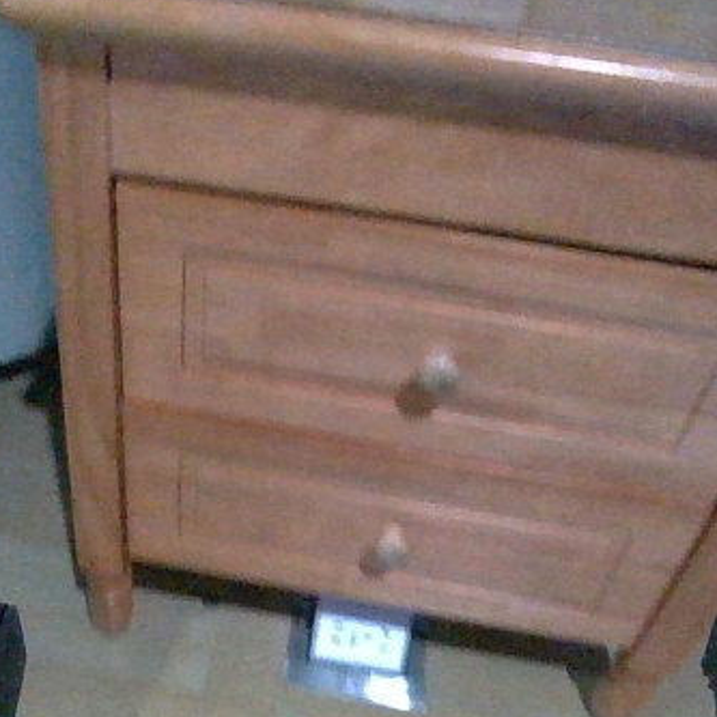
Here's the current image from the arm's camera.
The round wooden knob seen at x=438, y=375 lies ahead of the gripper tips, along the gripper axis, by 35 cm.
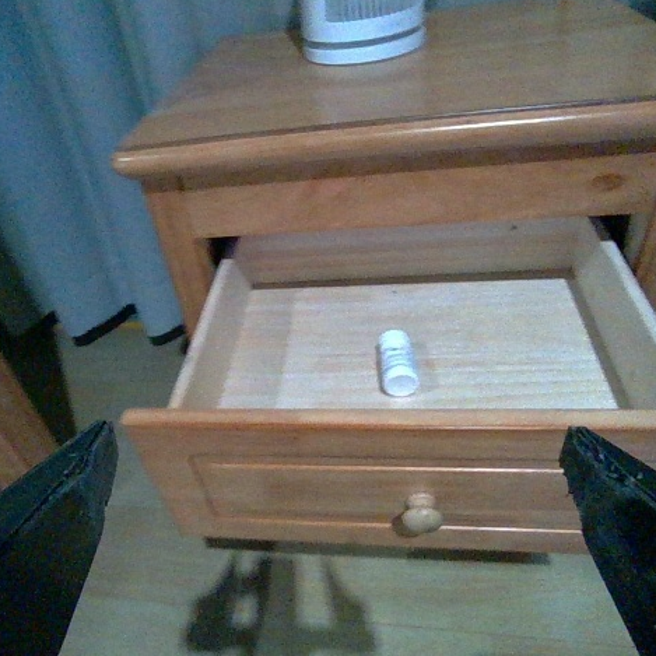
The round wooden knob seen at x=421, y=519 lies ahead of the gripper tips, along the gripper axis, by 17 cm.
